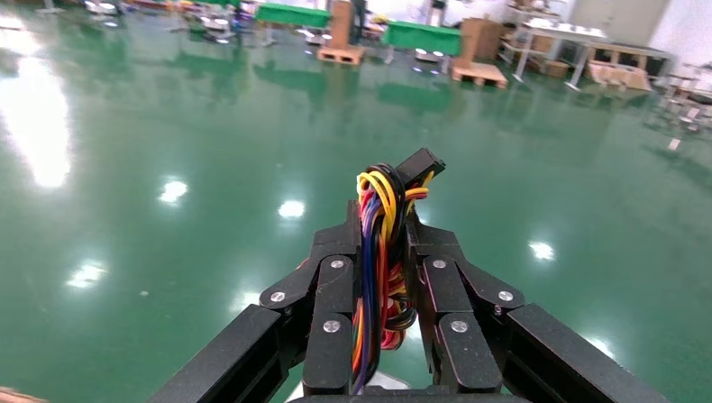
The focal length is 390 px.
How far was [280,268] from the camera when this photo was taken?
74.87 inches

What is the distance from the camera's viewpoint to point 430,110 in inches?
169.58

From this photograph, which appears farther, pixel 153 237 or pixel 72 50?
pixel 72 50

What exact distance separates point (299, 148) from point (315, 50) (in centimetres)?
332.7

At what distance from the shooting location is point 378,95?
4486 mm

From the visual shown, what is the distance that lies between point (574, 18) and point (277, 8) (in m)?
5.109

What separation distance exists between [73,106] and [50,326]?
2.336 meters

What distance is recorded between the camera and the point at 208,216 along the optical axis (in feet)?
7.090

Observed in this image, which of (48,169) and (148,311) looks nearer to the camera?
(148,311)

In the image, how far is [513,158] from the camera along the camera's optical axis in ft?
11.536

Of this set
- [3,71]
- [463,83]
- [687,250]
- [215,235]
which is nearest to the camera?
[215,235]

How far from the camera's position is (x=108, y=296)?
160.5cm

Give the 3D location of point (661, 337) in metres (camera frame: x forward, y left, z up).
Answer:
(1.878, -1.479, -0.661)

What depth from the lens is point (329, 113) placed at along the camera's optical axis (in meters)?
3.786

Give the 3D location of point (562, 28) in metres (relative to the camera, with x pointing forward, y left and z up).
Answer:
(6.165, -3.230, 2.702)

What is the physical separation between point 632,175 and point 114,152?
13.966ft

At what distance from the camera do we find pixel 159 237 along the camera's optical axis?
1.960 metres

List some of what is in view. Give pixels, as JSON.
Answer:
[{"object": "wires", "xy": [375, 261]}]
